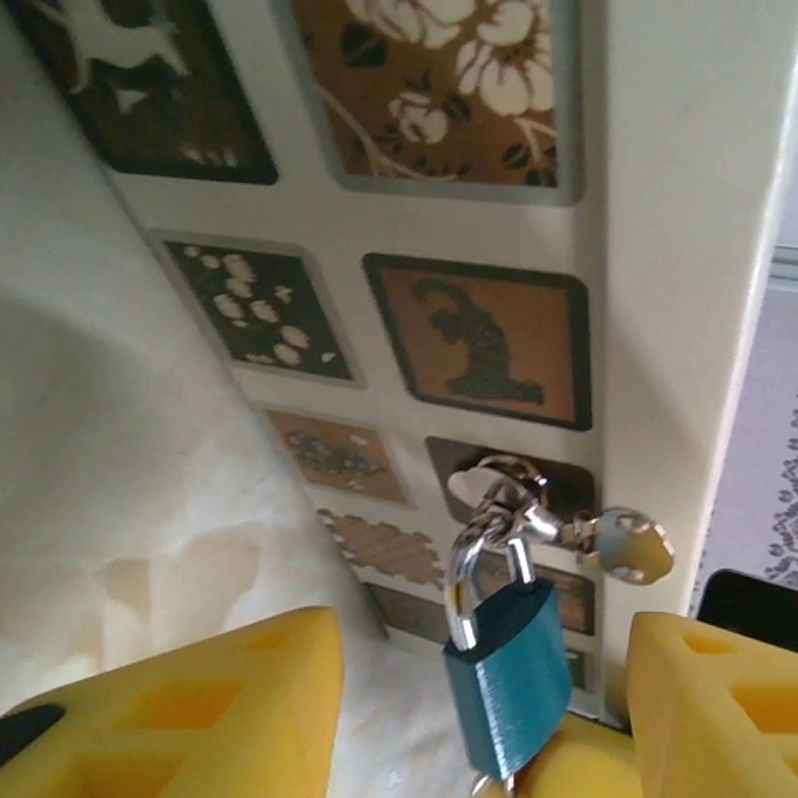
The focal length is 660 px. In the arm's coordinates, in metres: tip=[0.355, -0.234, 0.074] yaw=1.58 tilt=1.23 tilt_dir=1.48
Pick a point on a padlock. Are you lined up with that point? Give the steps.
Padlock: at (506, 675)
Where the gripper would land if it went straight down: (157, 541)
Offset right in the picture ≈ 0.008 m
Offset up in the picture ≈ -0.016 m
Picture right, in the arm's axes = (cos(yaw), sin(yaw)) = (cos(1.58), sin(1.58)) = (-0.009, 1.000)
Picture up, in the arm's axes = (-sin(yaw), cos(yaw)) = (-1.000, -0.009)
Move = offset right × picture right + offset up × picture up = 0.008 × (-0.009, 1.000) + (-0.016) × (-1.000, -0.009) = (0.016, 0.008) m
Goal = tip + move = (0.355, -0.234) + (0.016, 0.008) = (0.371, -0.226) m
Length of the move = √(0.016² + 0.008²) = 0.018 m
Lined up (within 0.02 m)? 0.018 < 0.02, so yes
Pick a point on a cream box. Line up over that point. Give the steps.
Cream box: at (674, 250)
Where the gripper would land if it went straight down: (157, 541)
Offset right in the picture ≈ 0.005 m
Offset up in the picture ≈ 0.059 m
Picture right, in the arm's axes = (cos(yaw), sin(yaw)) = (cos(1.58), sin(1.58)) = (-0.009, 1.000)
Picture up, in the arm's axes = (-sin(yaw), cos(yaw)) = (-1.000, -0.009)
Move = offset right × picture right + offset up × picture up = 0.005 × (-0.009, 1.000) + 0.059 × (-1.000, -0.009) = (-0.059, 0.004) m
Goal = tip + move = (0.355, -0.234) + (-0.059, 0.004) = (0.296, -0.230) m
Length of the move = √((-0.059)² + 0.004²) = 0.059 m
Lined up before moving (within 0.02 m)? 0.059 ≥ 0.02, so no
